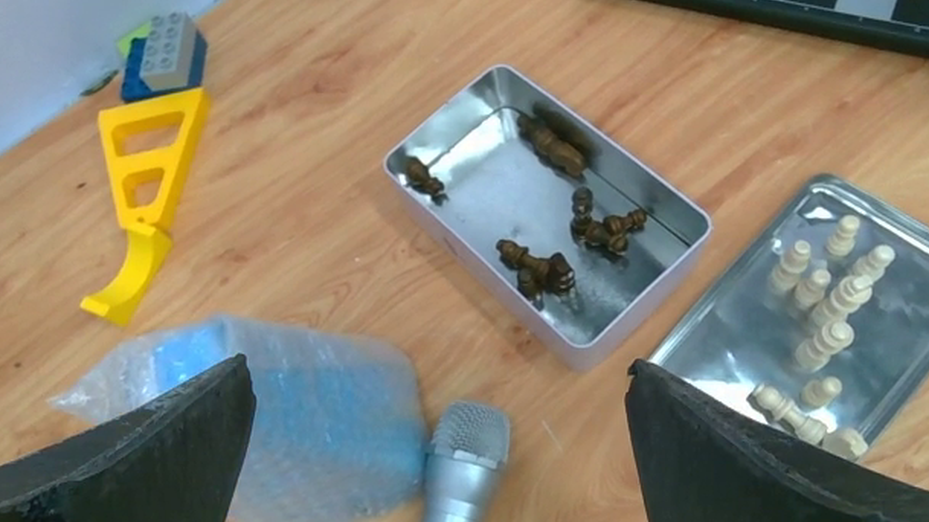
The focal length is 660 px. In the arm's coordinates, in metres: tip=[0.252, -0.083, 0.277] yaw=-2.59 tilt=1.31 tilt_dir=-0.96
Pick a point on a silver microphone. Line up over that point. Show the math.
Silver microphone: at (472, 435)
Where the gripper would land: (534, 504)
Error right in the image ≈ -0.029 m
Error up in the image ≈ 0.032 m
Image right, in the arm's axes = (cos(yaw), sin(yaw)) = (cos(-2.59), sin(-2.59)) = (-0.852, -0.524)
Image up, in the arm's axes = (-sin(yaw), cos(yaw)) = (0.524, -0.852)
Move = error right · image right + error up · image up = -0.029 · (-0.852, -0.524) + 0.032 · (0.524, -0.852) = (0.041, -0.012) m
New position = tip + move = (0.252, -0.083) + (0.041, -0.012) = (0.293, -0.095) m
Distance to move = √(0.041² + (-0.012)²) = 0.043 m
Already lined up (within 0.02 m)? 0.043 ≥ 0.02, so no
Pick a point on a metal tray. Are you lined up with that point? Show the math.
Metal tray: at (736, 336)
Where the gripper would land: (534, 504)
Error right in the image ≈ 0.128 m
Error up in the image ≈ 0.096 m
Image right, in the arm's axes = (cos(yaw), sin(yaw)) = (cos(-2.59), sin(-2.59)) = (-0.852, -0.524)
Image up, in the arm's axes = (-sin(yaw), cos(yaw)) = (0.524, -0.852)
Move = error right · image right + error up · image up = 0.128 · (-0.852, -0.524) + 0.096 · (0.524, -0.852) = (-0.059, -0.149) m
New position = tip + move = (0.252, -0.083) + (-0.059, -0.149) = (0.193, -0.232) m
Distance to move = √((-0.059)² + (-0.149)²) = 0.160 m
Lined up (within 0.02 m)? 0.160 ≥ 0.02, so no
